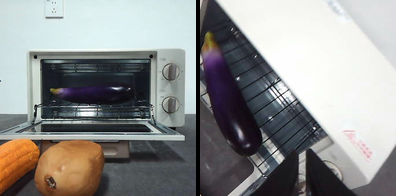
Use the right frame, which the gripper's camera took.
* **gripper opening for the eggplant at x=229, y=101:** 4.4cm.
* **the eggplant at x=229, y=101 len:** 17.1cm.
